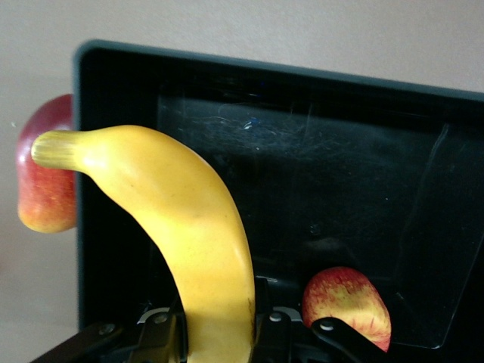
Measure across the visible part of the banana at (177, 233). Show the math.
Real size ~ 10.6 cm
Edge pixels: (97, 130), (252, 331)
Size in the image = sqrt((252 - 97)**2 + (331 - 130)**2) = 254 px
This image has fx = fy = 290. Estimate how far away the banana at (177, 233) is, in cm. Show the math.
Depth = focal length * real size / size in the image = 290 * 10.6 / 254 = 12.1 cm
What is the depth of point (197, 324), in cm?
12.0
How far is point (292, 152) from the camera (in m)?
0.250
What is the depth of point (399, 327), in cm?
29.0
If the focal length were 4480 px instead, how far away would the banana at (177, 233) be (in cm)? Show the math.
Depth = focal length * real size / size in the image = 4480 * 10.6 / 254 = 187.0 cm
